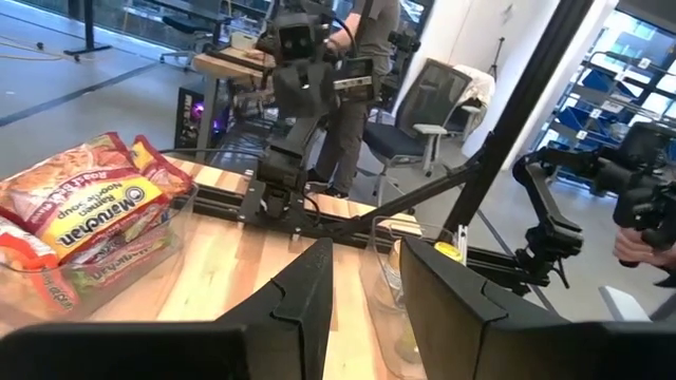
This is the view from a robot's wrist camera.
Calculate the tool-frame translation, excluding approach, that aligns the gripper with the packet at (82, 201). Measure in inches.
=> 11.7 in to the left and 3.2 in down.
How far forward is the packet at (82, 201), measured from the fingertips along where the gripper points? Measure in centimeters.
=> 25.4 cm.
